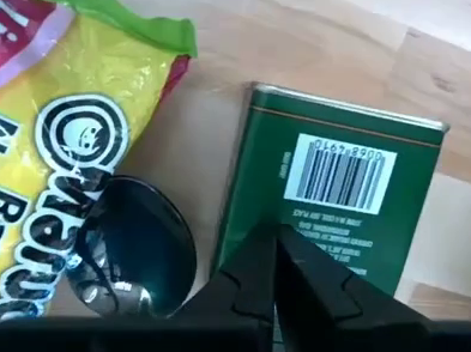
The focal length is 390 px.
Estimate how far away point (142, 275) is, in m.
0.124
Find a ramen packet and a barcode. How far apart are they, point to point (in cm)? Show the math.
Ramen packet: pixel (16, 74), depth ~ 9.6 cm
Barcode: pixel (340, 171), depth ~ 10.9 cm
Difference across the image ~ 8.7 cm
Depth difference = 10.9 - 9.6 = 1.3 cm
Straight-line distance = sqrt(difference across the image**2 + depth difference**2) = sqrt(8.7**2 + 1.3**2) = 8.8 cm
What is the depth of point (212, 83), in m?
0.133
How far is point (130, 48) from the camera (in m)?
0.103
